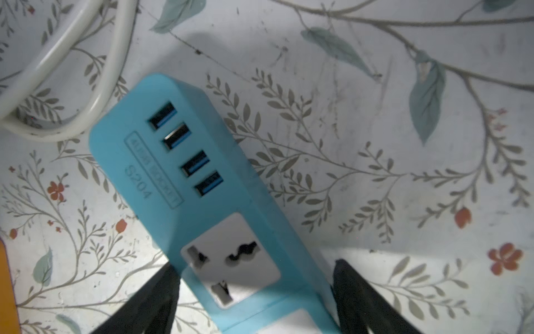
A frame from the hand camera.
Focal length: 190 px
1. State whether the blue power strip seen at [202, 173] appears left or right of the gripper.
Left.
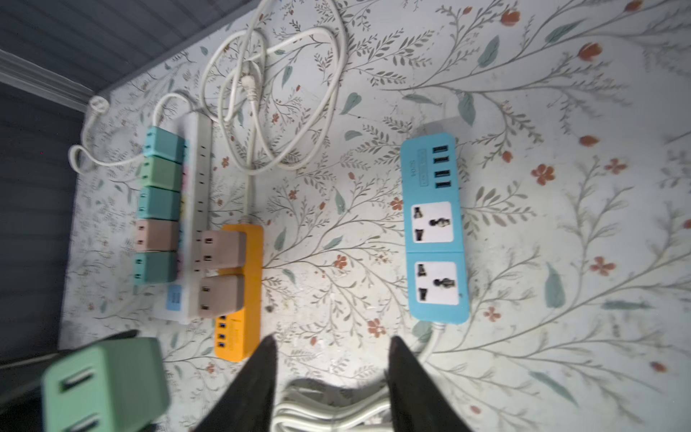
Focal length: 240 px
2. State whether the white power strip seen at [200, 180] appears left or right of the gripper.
Left.
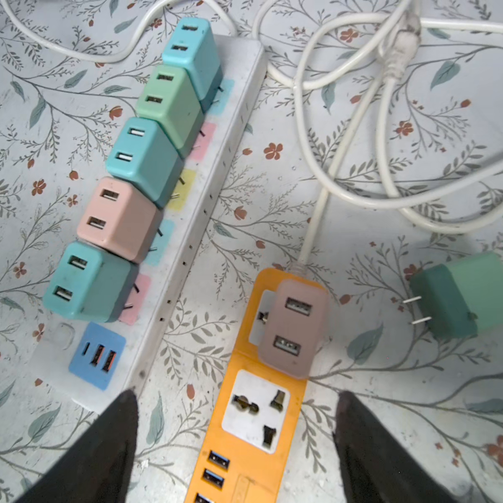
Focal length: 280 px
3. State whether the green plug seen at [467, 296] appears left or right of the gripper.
Right.
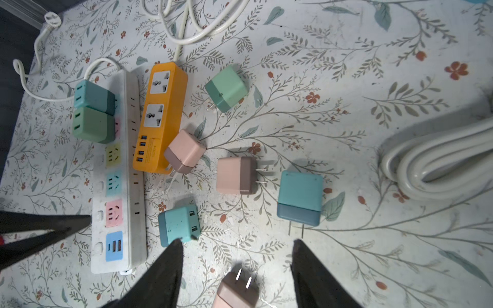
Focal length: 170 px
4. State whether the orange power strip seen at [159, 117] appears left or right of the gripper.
Left.
